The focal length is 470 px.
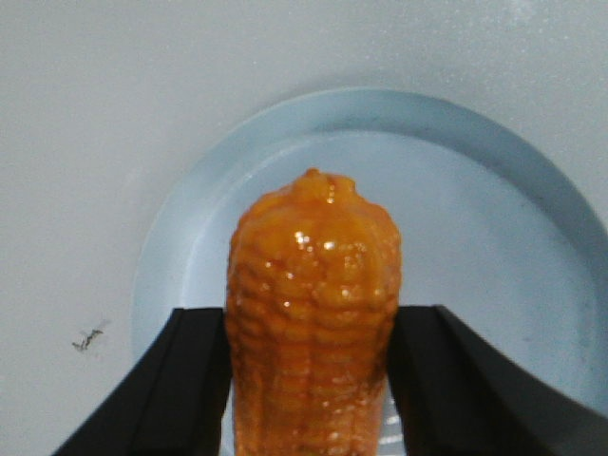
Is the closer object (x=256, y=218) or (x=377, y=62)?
(x=256, y=218)

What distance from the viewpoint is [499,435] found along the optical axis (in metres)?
0.076

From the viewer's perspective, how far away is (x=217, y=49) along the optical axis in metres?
0.210

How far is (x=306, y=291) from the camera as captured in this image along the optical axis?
9.7 centimetres

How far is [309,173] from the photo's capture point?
0.111 m

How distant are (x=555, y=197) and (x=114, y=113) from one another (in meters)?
0.191

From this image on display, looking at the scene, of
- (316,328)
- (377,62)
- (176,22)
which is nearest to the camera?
(316,328)

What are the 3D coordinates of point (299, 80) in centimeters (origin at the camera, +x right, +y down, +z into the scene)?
(-0.1, -5.9, 20.1)

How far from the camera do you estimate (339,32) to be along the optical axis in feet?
0.647

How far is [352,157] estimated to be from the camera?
19.2 centimetres

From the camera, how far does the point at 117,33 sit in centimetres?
22.2

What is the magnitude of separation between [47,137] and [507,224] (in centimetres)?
21.3

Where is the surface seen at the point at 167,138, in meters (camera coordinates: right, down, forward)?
(-0.061, -0.036, 0.216)

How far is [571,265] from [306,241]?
123 millimetres

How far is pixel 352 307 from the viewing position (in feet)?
0.324

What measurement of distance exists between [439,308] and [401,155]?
0.294 ft

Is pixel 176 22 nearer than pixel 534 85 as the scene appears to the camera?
No

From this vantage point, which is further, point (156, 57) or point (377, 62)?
point (156, 57)

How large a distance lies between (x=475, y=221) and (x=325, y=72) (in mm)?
87

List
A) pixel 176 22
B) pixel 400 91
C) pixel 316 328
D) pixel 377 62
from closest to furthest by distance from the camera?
pixel 316 328, pixel 400 91, pixel 377 62, pixel 176 22

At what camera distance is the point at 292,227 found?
99mm

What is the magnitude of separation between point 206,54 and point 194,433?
0.175 meters

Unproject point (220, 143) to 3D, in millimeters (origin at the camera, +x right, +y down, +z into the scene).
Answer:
(-32, -29, 187)
